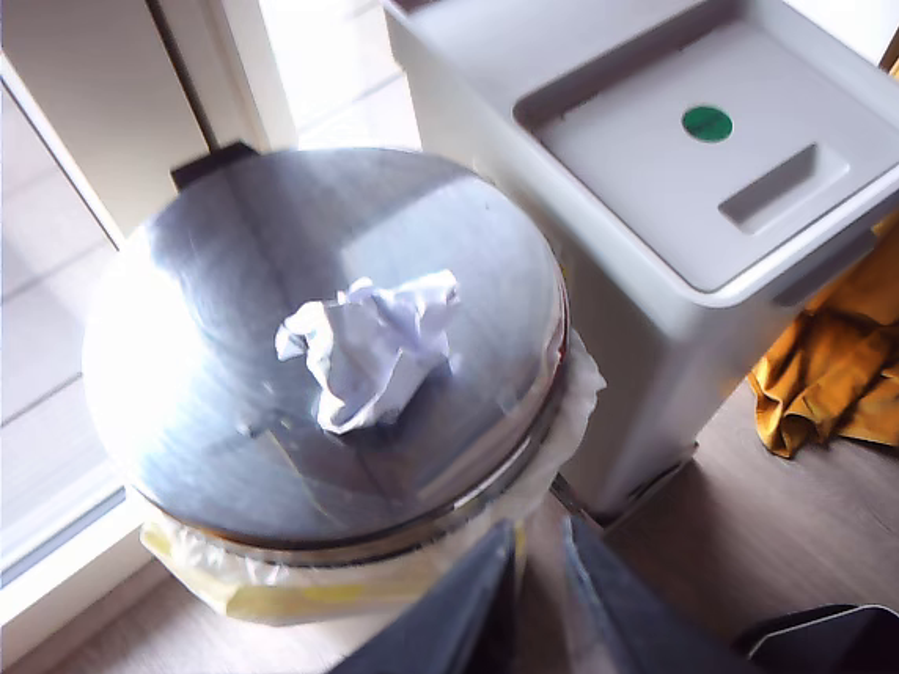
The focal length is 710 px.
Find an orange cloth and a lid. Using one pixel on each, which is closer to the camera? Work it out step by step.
Orange cloth: at (874, 360), depth ≈ 117.7 cm
Lid: at (208, 423), depth ≈ 40.2 cm
Depths: 40.2 < 117.7
Closer to the camera: lid
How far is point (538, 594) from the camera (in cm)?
100.7
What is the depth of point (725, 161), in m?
0.50
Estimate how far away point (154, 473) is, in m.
0.39
